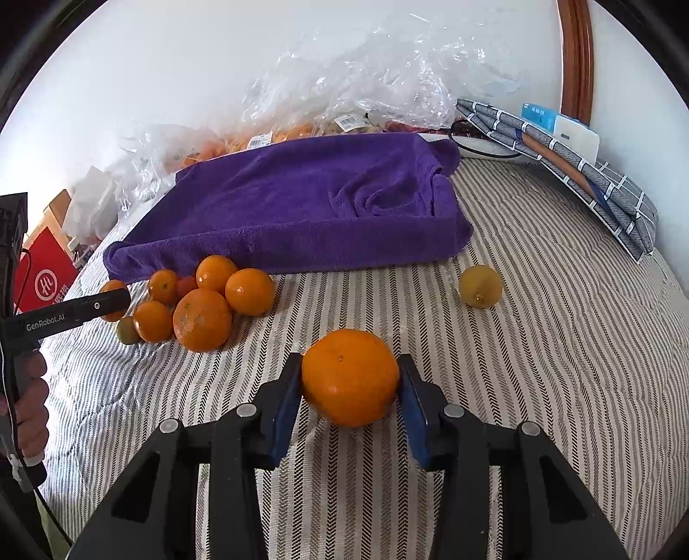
[INFO] camera-to-surface at (538, 307) distance: 14.6 cm
[INFO] shallower of the surface at (417, 157) and the surface at (451, 225): The surface at (451, 225)
[INFO] range the surface at (346, 471) to the surface at (451, 225): 15.5 cm
[INFO] more distant: the surface at (235, 392) or the surface at (343, 452): The surface at (235, 392)
[INFO] range delta the surface at (459, 376) minus the surface at (346, 471): 2.7 cm
[INFO] estimated 3D distance, the surface at (417, 157) to the surface at (459, 376): 22.3 cm
